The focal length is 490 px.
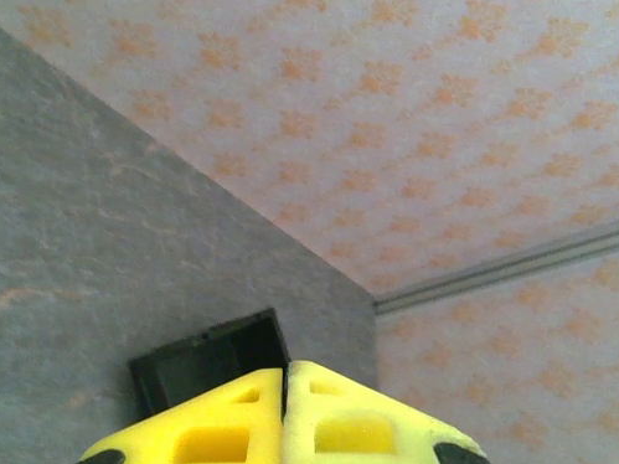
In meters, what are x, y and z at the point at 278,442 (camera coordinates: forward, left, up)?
(0.066, 0.004, -0.028)

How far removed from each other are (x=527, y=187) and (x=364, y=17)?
0.39 m

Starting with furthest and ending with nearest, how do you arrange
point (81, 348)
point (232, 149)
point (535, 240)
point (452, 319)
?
1. point (452, 319)
2. point (535, 240)
3. point (232, 149)
4. point (81, 348)

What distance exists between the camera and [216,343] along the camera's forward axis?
60.7 centimetres

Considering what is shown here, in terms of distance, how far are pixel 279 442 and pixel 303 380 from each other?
19mm

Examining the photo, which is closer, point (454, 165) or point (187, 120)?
point (187, 120)

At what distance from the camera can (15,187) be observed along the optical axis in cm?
45.9

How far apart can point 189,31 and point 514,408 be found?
2.442 feet

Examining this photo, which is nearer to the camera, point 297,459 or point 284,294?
point 297,459

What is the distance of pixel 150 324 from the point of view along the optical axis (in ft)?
1.77

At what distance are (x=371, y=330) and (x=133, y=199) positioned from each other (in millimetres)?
548

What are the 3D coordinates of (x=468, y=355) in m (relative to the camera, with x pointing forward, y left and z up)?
(0.895, -0.283, -0.220)

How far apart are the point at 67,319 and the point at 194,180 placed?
27.6 cm

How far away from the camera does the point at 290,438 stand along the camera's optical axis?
0.07 metres

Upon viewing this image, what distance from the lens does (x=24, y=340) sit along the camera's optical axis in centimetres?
42.3

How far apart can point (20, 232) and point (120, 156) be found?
0.547 feet

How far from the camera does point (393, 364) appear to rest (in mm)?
978

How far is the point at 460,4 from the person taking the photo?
1.623ft

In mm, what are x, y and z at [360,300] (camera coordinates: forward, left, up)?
(955, -97, -132)

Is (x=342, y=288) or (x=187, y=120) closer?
(x=187, y=120)

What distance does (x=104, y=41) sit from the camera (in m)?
0.52

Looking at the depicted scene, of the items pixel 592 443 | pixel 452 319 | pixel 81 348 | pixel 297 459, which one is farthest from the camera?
pixel 452 319

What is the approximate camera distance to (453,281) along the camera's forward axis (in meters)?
0.94
